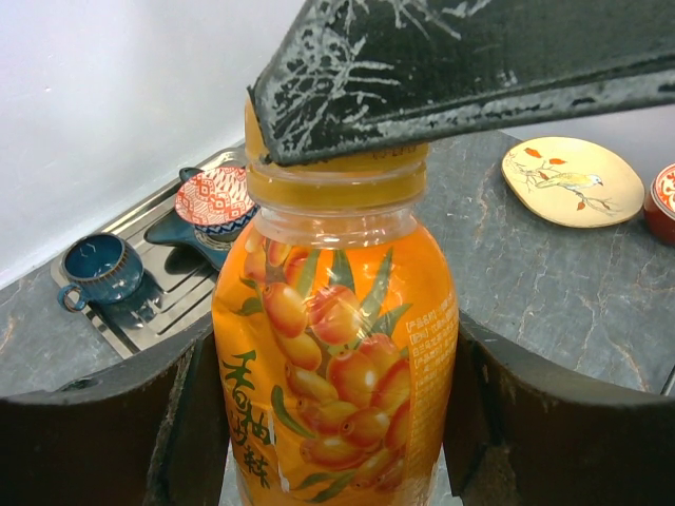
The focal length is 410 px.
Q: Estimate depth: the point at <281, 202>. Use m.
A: 0.085 metres.
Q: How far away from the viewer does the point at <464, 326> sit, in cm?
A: 11.2 centimetres.
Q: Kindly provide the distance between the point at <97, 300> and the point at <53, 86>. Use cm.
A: 27.6 centimetres.
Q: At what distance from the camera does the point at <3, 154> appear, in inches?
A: 20.2 inches.
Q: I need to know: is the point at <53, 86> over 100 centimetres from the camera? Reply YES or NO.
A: NO.
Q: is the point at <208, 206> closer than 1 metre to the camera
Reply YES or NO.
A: YES.
